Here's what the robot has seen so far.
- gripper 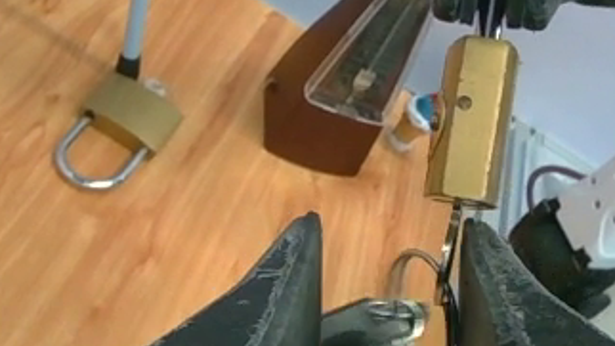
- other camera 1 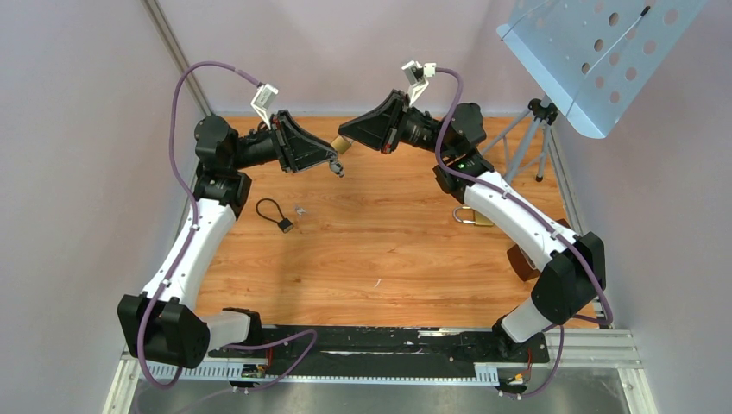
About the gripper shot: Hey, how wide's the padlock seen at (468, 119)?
0.011 meters
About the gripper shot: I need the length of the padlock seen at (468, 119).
0.027 meters
